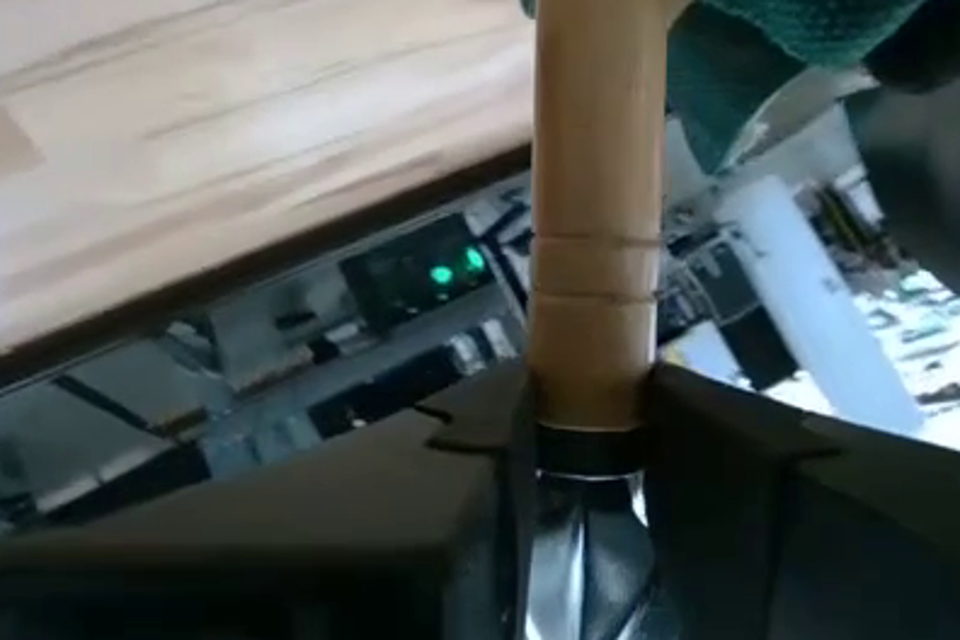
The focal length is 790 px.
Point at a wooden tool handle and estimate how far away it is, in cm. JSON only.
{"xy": [590, 250], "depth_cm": 9.8}
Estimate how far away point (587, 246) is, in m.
0.099
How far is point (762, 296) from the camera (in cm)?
589.8
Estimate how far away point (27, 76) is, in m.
0.241
